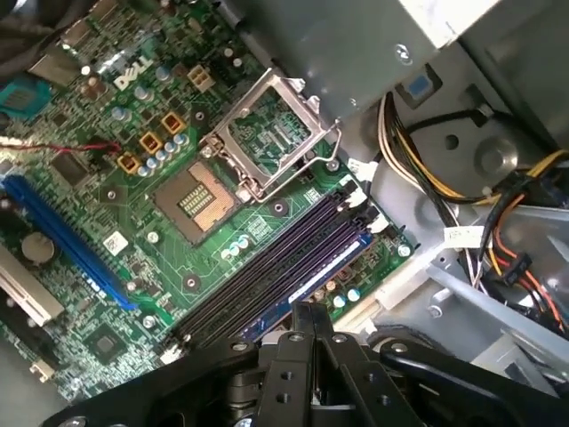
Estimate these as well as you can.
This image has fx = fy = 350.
<question>Could you check which is nearer to the camera, the point at column 203, row 68 or the point at column 543, row 29?</question>
<answer>The point at column 543, row 29.</answer>
<question>For this image, determine the depth of the processor socket near column 271, row 133. Measure in mm.</question>
<answer>217 millimeters.</answer>
<question>farther from camera: the point at column 144, row 66 or the point at column 318, row 83?</question>
<answer>The point at column 144, row 66.</answer>
<question>Give me the depth of the ram near column 307, row 283. Measure in mm.</question>
<answer>206 millimeters.</answer>
<question>Tell me the distance between the camera and the point at column 109, row 261. Measure in mm.</question>
<answer>225 millimeters.</answer>
<question>Depth reading at the point at column 130, row 166? Measure in mm.</question>
<answer>215 millimeters.</answer>
<question>Guess how far the point at column 511, row 358 is from the lens. Measure in mm.</question>
<answer>191 millimeters.</answer>
